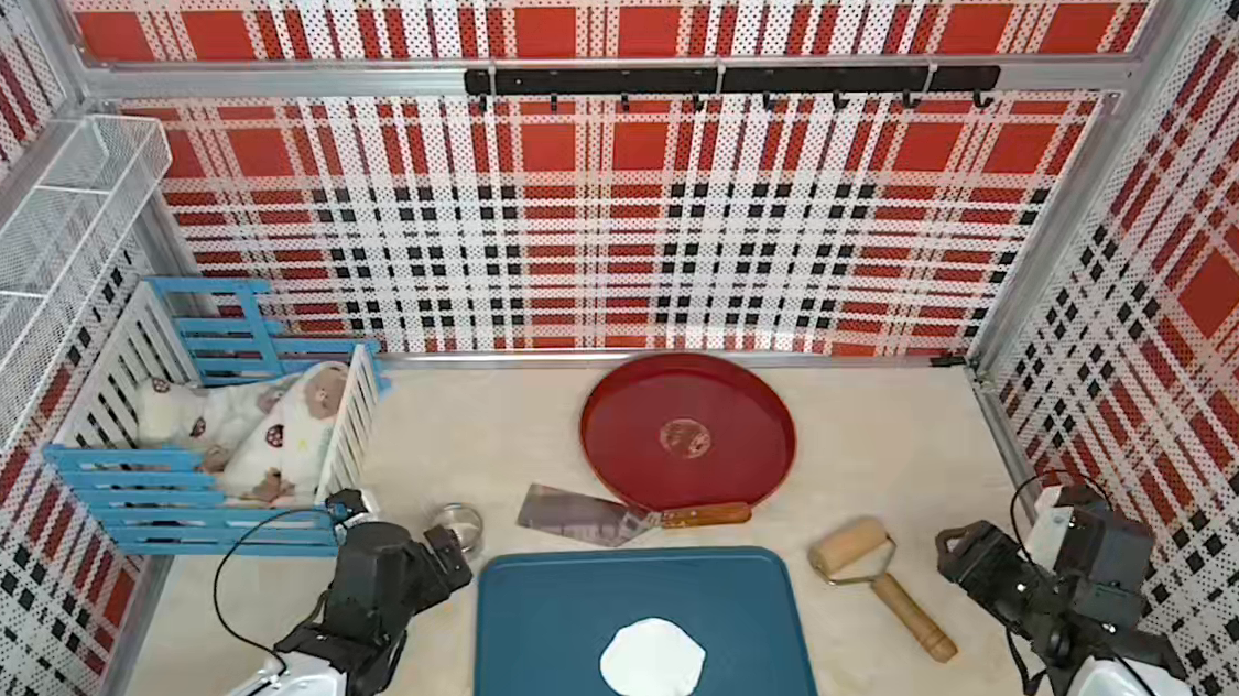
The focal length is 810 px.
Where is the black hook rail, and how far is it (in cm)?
(906, 82), 90.5 cm
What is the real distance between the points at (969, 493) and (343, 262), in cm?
92.6
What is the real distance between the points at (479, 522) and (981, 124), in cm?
79.0
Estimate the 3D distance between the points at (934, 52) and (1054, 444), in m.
0.553
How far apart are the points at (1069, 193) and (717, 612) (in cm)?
69.4
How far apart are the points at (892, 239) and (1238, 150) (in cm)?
39.3
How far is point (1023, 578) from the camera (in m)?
0.725
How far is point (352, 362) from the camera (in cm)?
110.2
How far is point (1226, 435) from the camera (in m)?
0.825
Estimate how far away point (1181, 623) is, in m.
0.887
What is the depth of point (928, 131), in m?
0.997
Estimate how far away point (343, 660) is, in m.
0.642
